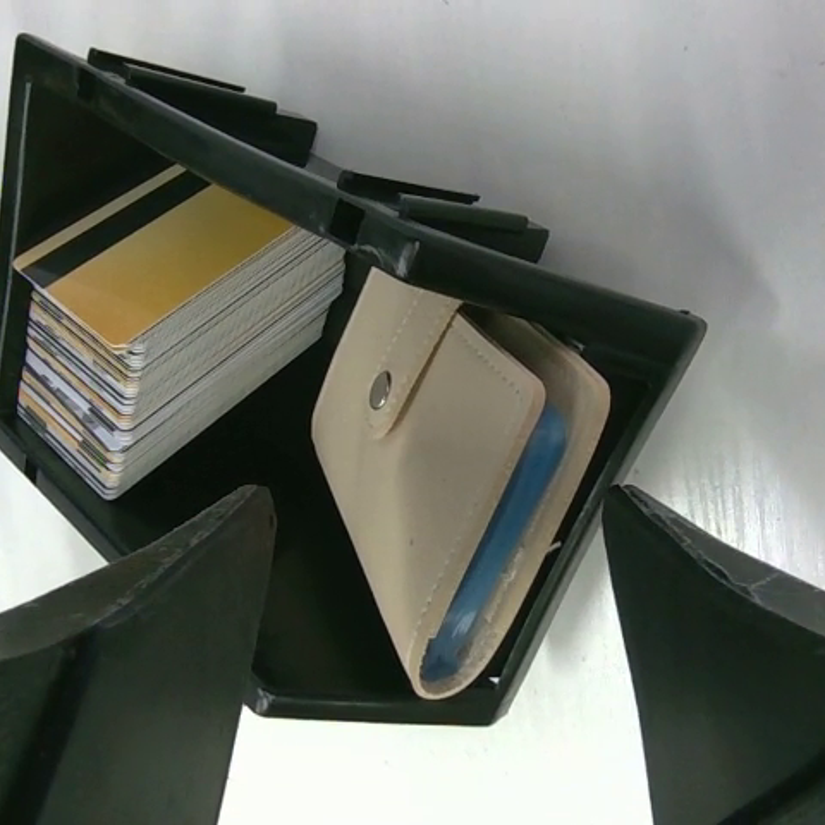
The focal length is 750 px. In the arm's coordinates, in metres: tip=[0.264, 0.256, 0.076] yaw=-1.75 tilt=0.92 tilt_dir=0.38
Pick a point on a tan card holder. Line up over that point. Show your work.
Tan card holder: pixel (439, 387)
Where the gripper would land: (455, 491)
Error right in the picture ≈ -0.010 m
Error up in the picture ≈ 0.021 m
Picture right, in the arm's axes = (cos(yaw), sin(yaw)) = (cos(-1.75), sin(-1.75)) = (-0.178, -0.984)
Picture up, in the arm's axes = (-sin(yaw), cos(yaw)) = (0.984, -0.178)
Move = error right · picture right + error up · picture up = -0.010 · (-0.178, -0.984) + 0.021 · (0.984, -0.178) = (0.022, 0.006) m
New position = tip + move = (0.264, 0.256) + (0.022, 0.006) = (0.286, 0.262) m
Distance to move = √(0.022² + 0.006²) = 0.023 m
Lined up to begin with (within 0.02 m)? 0.023 ≥ 0.02, so no
